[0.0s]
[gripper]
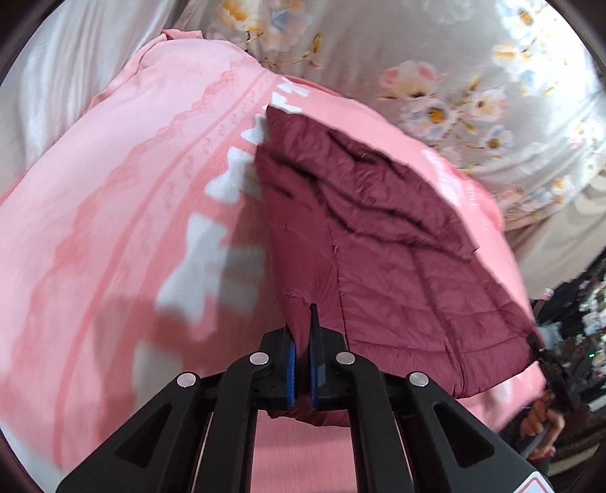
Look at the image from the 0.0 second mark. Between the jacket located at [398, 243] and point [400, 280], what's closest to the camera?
Point [400, 280]
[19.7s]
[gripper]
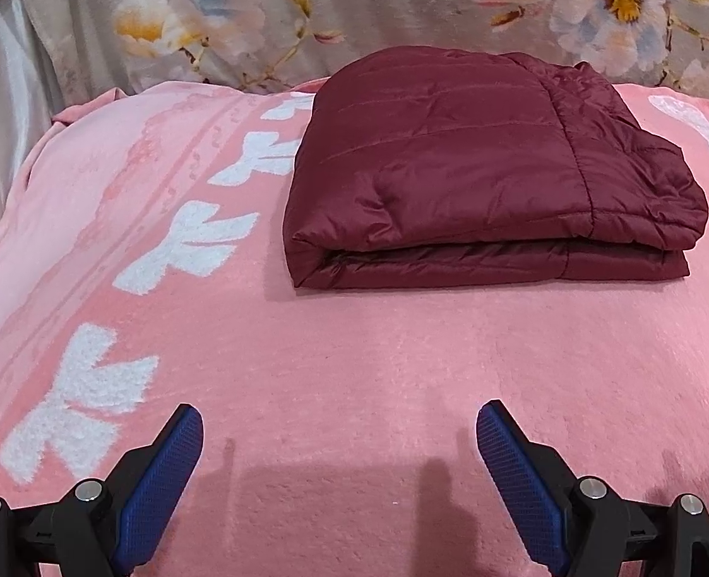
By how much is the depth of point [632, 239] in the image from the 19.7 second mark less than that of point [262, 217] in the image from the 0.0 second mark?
123 mm
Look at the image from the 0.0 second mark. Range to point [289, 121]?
About 286 mm
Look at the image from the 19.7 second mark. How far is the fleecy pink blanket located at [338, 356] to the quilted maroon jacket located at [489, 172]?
About 115 mm
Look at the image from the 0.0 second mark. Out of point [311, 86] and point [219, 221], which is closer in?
Point [219, 221]
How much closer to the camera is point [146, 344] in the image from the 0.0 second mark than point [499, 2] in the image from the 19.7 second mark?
230 mm
